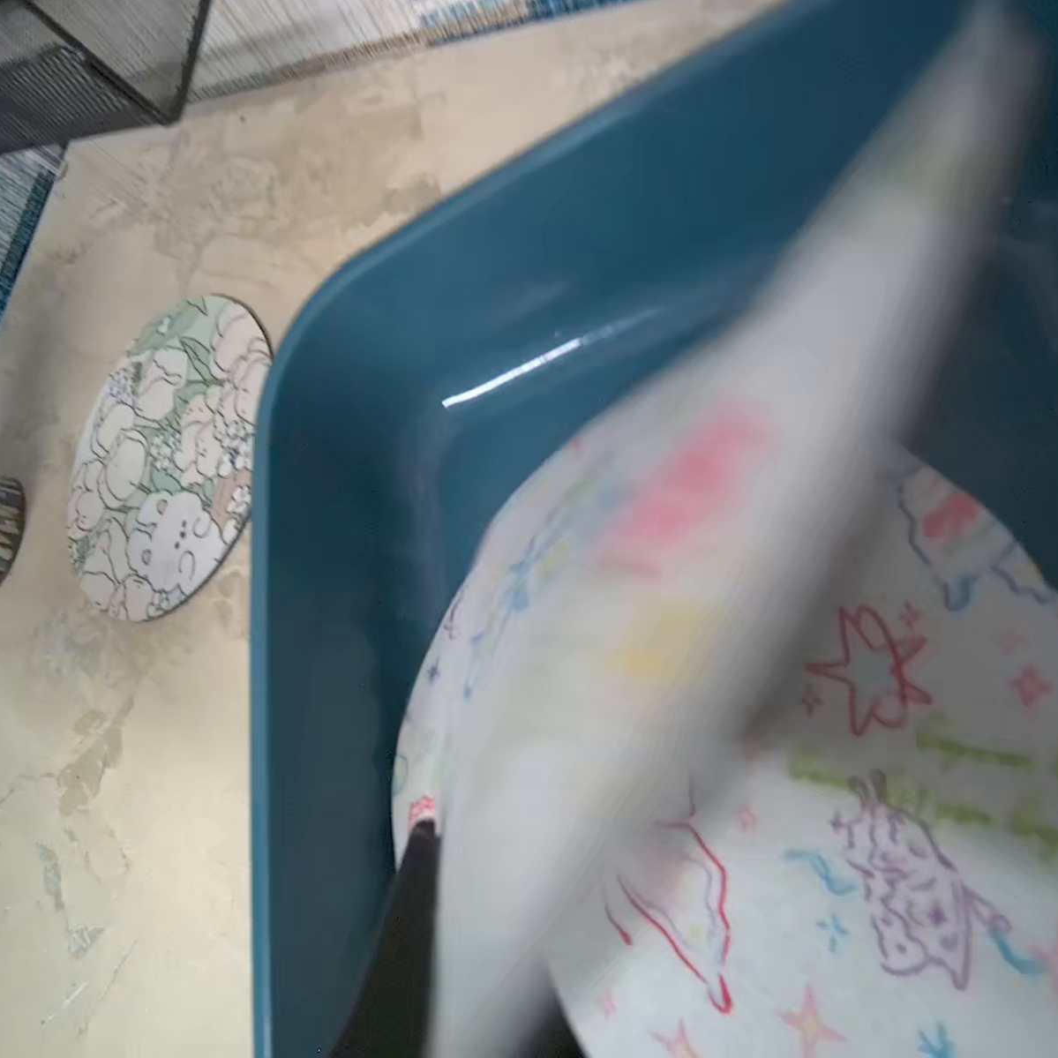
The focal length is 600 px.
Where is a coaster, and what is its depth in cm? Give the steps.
Location: (160, 486)
Edges: (142, 619), (188, 300)
Size in pixels = sqrt((188 - 142)**2 + (619 - 300)**2) = 322 px
True size ~ 18.3 cm
Distance = focal length * true size / size in pixels = 600 * 18.3 / 322 = 34.1 cm
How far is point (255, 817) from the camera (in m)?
0.165
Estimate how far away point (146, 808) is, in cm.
29.2
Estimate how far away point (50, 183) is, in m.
0.575
